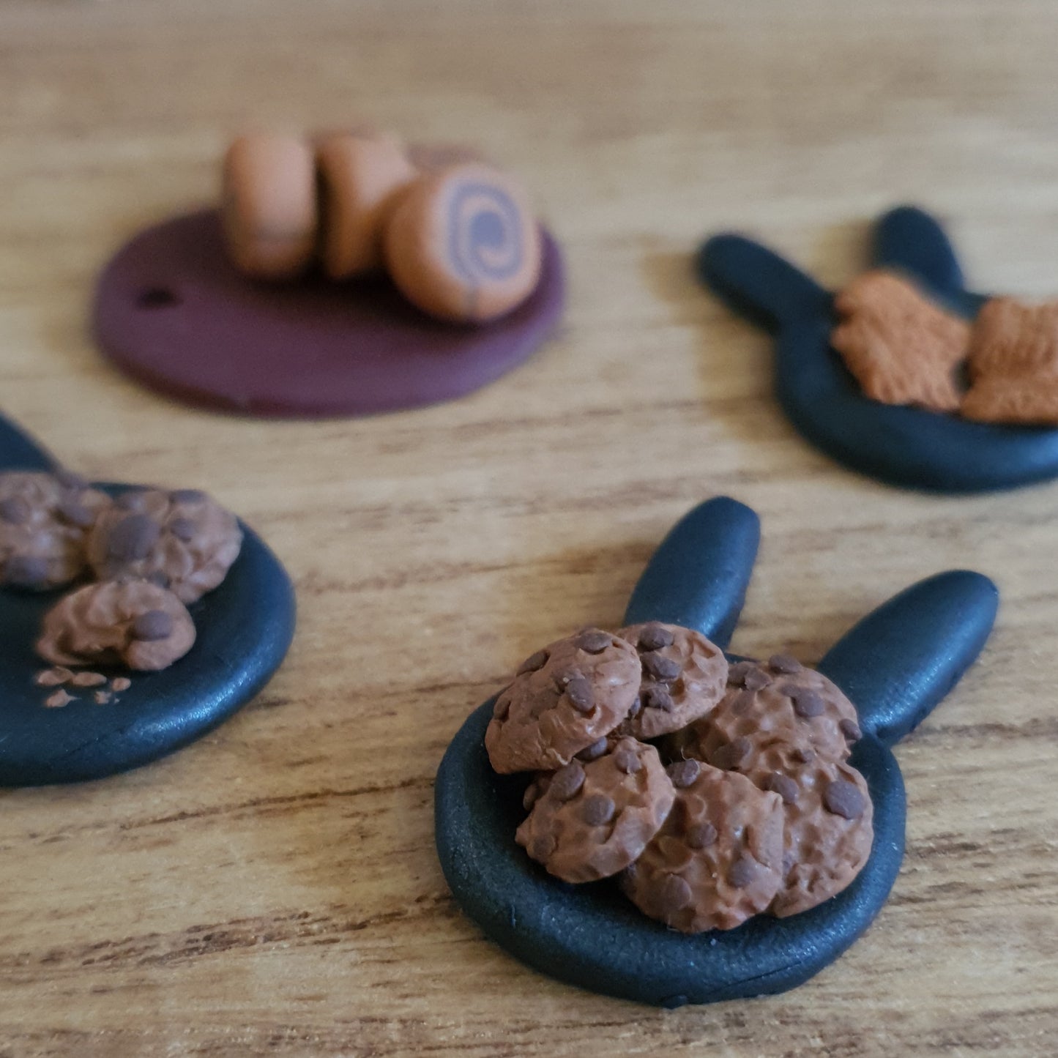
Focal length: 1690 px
How wide does the hand have to open to take the miniature polymer clay food set seen at 697,782 (centimeters)? Just the number.
Answer: 2.0
How far does the stack of cookies seen at 686,775 extend at its longest (centimeters)? Just the number.
Answer: 2.0
Before I do anything, I need to know how wide the miniature swirl cookie seen at 463,244 is. (Unit: centimeters) Just the number.
Answer: 1.1
Say the depth of the miniature swirl cookie seen at 463,244. (Unit: centimeters) Just the number.
Answer: 12.3
what is distance of the miniature chocolate chip cookie seen at 772,715 to the camera
(Unit: centimeters) Just the number.
Answer: 8.8
